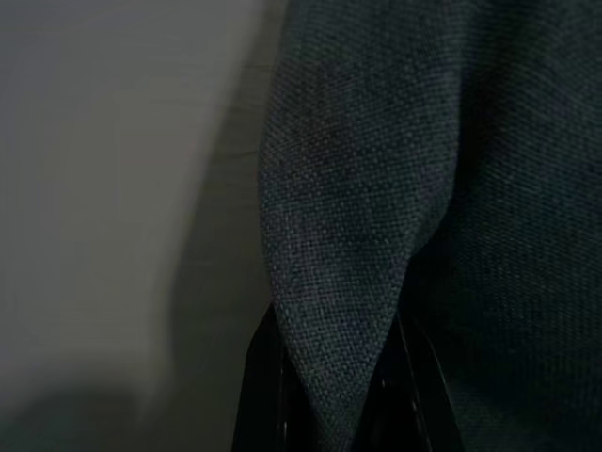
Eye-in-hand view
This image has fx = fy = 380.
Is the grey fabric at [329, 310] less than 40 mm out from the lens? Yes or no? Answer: no
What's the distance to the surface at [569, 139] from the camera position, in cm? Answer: It's about 6.3 cm away.
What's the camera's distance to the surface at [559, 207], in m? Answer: Approximately 0.065 m.
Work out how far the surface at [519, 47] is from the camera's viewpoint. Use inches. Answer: The depth is 2.5 in.
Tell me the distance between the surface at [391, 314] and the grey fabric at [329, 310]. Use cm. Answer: ~1.0 cm
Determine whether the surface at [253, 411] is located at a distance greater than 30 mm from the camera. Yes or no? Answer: yes
